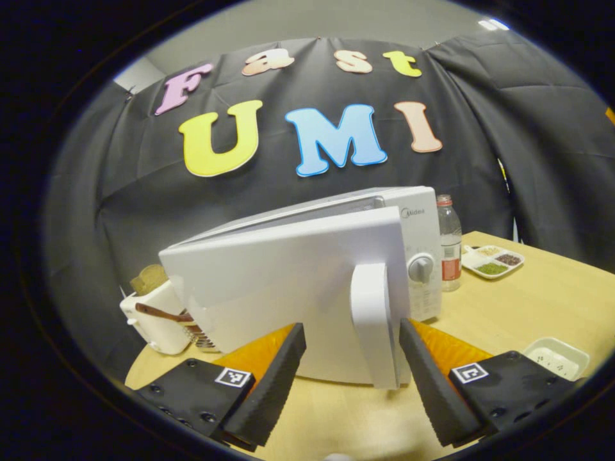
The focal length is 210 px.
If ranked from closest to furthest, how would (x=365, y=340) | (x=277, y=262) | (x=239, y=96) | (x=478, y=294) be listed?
(x=365, y=340) < (x=277, y=262) < (x=478, y=294) < (x=239, y=96)

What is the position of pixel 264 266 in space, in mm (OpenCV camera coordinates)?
(-34, 32, 157)

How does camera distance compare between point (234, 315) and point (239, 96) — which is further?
point (239, 96)

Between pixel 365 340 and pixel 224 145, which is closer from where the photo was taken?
pixel 365 340

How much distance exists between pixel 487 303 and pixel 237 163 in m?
0.855

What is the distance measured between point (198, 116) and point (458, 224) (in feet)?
3.269

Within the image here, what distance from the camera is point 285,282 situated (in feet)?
0.511

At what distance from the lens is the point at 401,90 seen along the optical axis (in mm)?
708

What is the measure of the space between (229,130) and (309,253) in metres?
0.767

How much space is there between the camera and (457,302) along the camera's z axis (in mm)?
312

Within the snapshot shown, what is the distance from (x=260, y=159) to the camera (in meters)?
0.687

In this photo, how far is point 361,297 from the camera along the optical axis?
0.359ft

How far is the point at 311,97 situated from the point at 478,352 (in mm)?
951

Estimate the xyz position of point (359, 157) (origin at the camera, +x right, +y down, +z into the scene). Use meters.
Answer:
(0.189, -0.322, 0.720)

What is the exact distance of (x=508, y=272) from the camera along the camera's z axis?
0.311 m

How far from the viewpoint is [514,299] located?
22.6 cm

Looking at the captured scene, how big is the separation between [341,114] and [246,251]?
80.0cm

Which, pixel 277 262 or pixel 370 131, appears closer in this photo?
pixel 277 262

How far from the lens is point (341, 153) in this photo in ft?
2.344

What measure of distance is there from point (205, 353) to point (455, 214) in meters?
0.662

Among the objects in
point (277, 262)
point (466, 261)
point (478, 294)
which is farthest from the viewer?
point (466, 261)

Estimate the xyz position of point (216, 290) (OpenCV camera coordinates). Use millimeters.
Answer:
(-98, 69, 193)

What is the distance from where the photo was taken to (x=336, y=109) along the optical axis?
0.703 m
